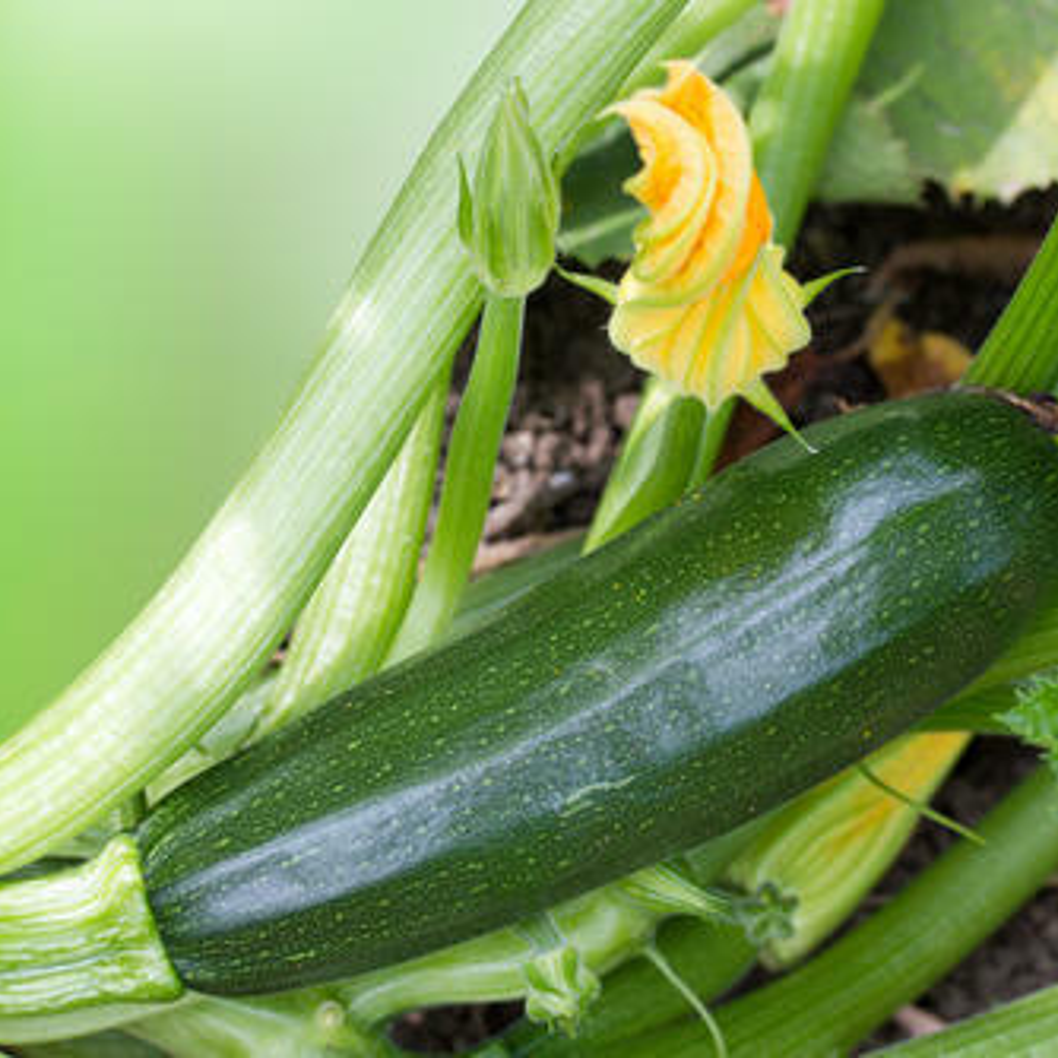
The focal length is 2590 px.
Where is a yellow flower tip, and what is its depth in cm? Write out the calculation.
Pixel: (704, 251)
Opposite edges: (676, 61), (726, 397)
Size in the image = √((726 − 676)² + (397 − 61)²) = 340 px
Actual size ≈ 6.5 cm
Distance = focal length × actual size ÷ size in the image = 2590 × 6.5 ÷ 340 = 49.5 cm
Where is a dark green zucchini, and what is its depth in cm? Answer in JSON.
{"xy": [625, 698], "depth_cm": 52.0}
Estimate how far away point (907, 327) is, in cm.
70.7
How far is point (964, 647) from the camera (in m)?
0.532
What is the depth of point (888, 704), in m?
0.532
